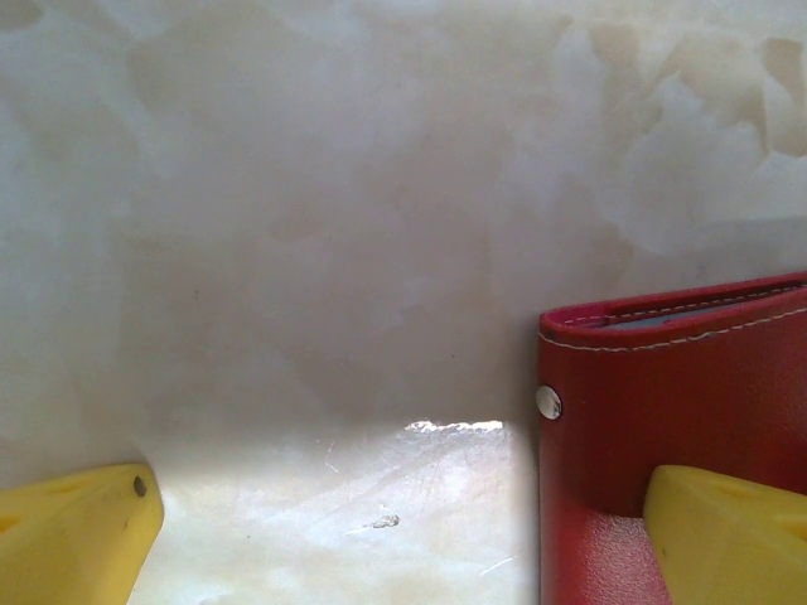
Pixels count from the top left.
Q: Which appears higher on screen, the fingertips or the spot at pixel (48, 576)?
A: The fingertips.
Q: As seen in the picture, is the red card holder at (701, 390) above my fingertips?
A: Yes.
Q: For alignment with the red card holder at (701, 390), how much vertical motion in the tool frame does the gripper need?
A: Up by 0.020 m.
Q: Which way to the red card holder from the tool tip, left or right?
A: Right.
